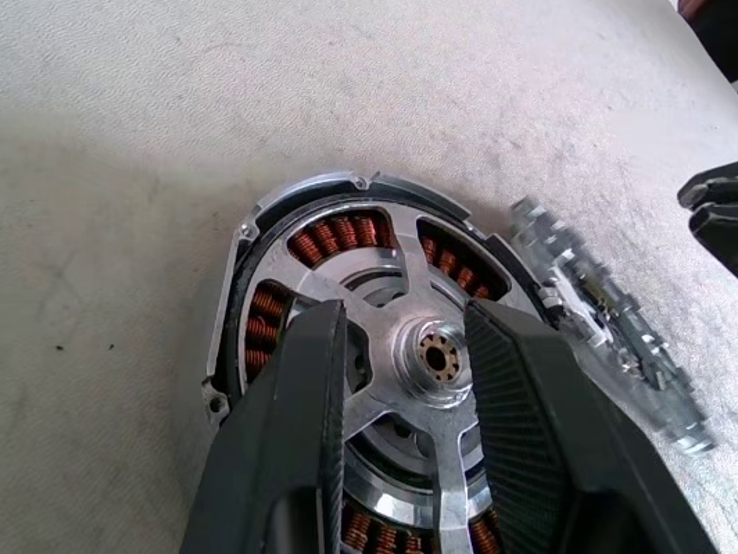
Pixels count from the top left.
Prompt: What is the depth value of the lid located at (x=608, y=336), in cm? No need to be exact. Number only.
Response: 15

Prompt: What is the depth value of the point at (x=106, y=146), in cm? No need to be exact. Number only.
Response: 12

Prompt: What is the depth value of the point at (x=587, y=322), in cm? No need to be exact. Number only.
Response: 15

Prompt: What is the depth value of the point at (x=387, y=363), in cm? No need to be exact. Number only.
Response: 12

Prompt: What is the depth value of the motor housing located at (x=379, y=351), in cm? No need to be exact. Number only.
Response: 12

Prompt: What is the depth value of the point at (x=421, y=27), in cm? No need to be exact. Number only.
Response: 22

